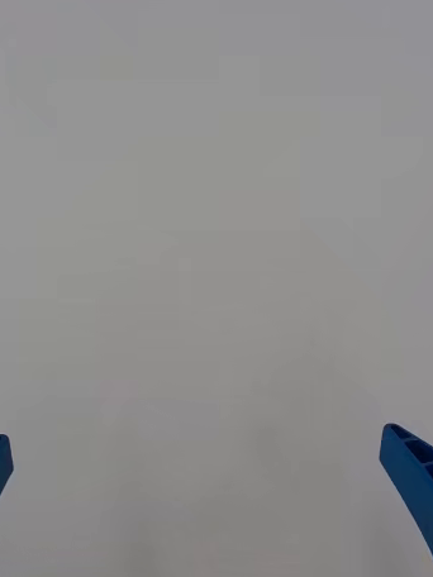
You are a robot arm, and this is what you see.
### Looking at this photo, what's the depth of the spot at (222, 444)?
around 212 mm

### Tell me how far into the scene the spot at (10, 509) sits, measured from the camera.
around 229 mm

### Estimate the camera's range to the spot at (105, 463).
around 220 mm

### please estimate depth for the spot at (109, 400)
around 219 mm

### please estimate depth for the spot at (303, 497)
around 208 mm

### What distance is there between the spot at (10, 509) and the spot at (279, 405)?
around 138 mm

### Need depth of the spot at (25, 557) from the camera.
around 229 mm

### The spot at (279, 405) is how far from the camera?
around 209 mm

